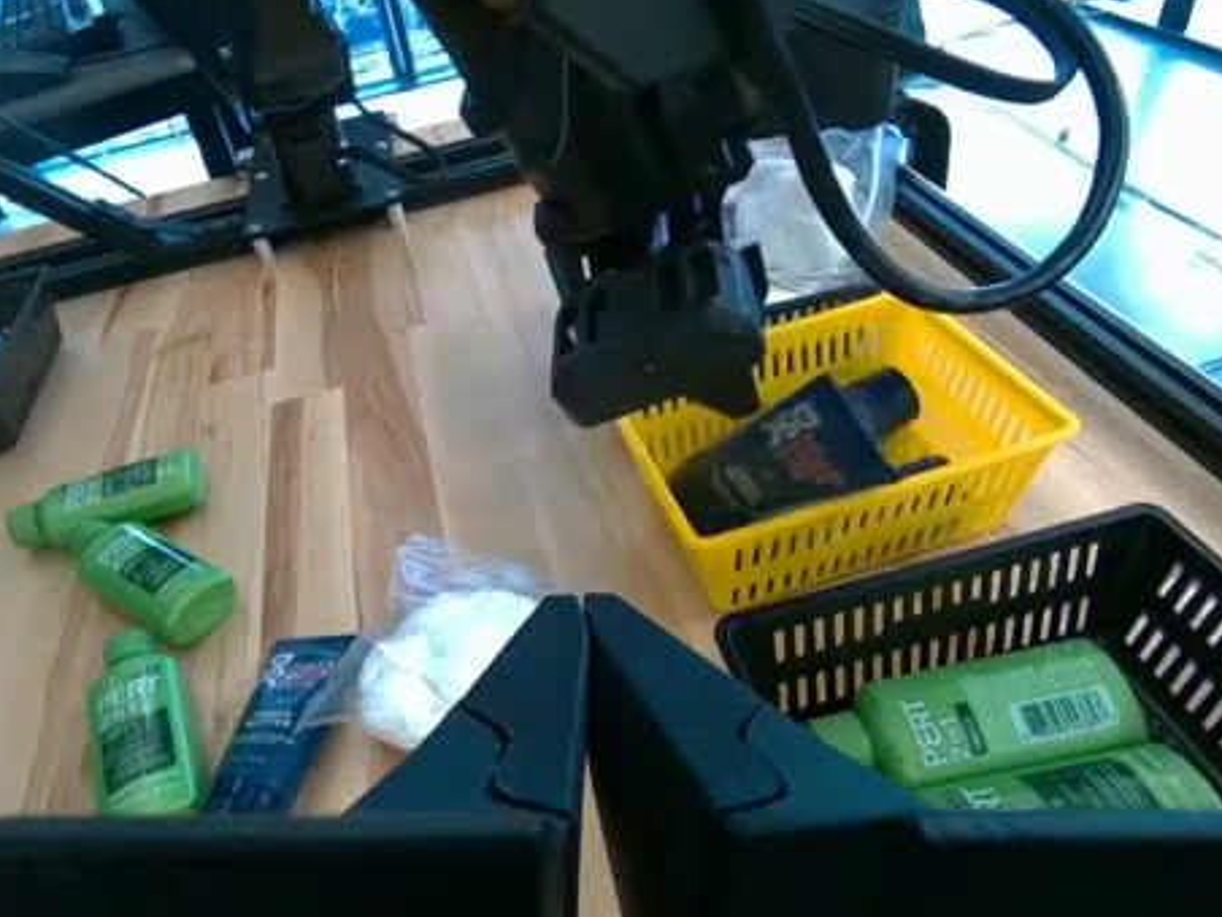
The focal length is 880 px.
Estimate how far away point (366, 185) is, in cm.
68.8
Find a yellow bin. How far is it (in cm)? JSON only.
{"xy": [993, 423], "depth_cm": 35.0}
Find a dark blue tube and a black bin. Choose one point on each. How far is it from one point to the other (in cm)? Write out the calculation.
Dark blue tube: pixel (266, 761), depth: about 31.0 cm
Black bin: pixel (1107, 580), depth: about 29.5 cm
Gap in the image plane: about 29.7 cm
Depth gap = 31.0 - 29.5 = 1.5 cm
Distance = sqrt(gap in the image plane^2 + depth gap^2) = sqrt(29.7^2 + 1.5^2) = 29.7 cm
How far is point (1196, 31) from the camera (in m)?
2.62
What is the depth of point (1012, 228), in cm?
206.8
